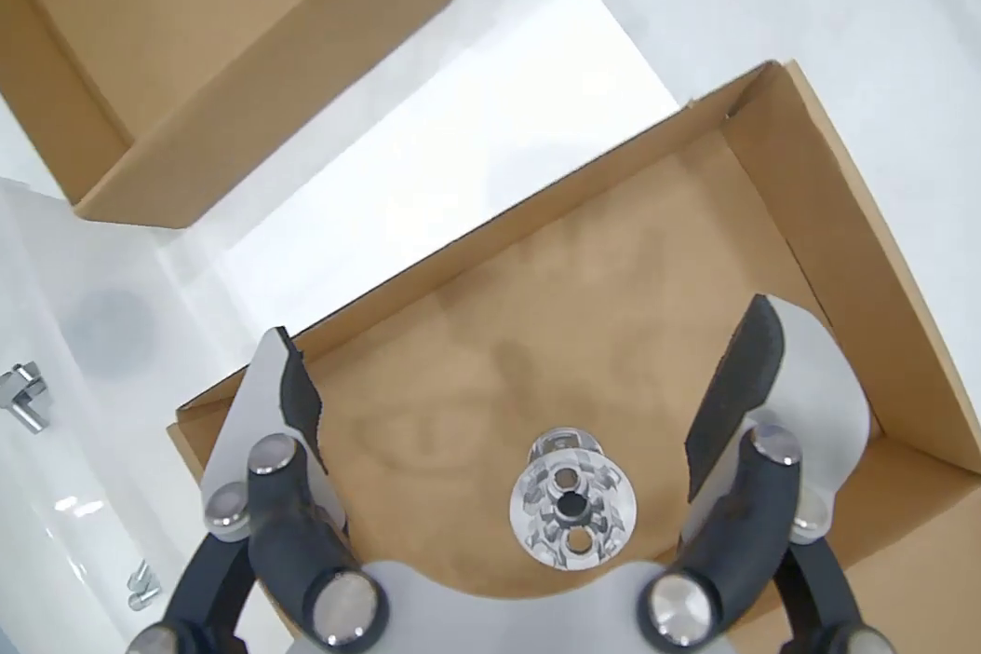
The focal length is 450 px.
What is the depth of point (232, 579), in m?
0.07
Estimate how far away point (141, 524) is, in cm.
27.6
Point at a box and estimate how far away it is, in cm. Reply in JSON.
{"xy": [595, 307], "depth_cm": 25.5}
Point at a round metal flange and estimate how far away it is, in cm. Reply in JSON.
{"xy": [573, 509], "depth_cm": 20.4}
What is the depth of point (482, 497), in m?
0.27
